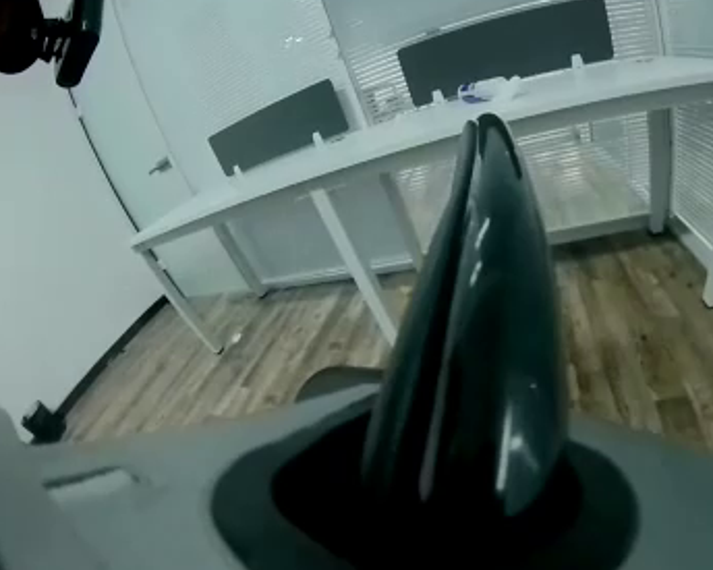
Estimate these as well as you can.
> Depth check: which is nearer the camera, the white table near (450, 129) or point (245, 231)?
the white table near (450, 129)
> How far is point (666, 220) from where the picture was taken? Use m.
approximately 0.91 metres
> Checking: how far is point (141, 171) from my camera right now? Use m.
approximately 1.94 metres
> Give me the range from the camera to point (187, 21). Use m.
approximately 1.19 metres
> Of point (600, 212) and point (295, 322), which is a longer way from the camera?
point (295, 322)
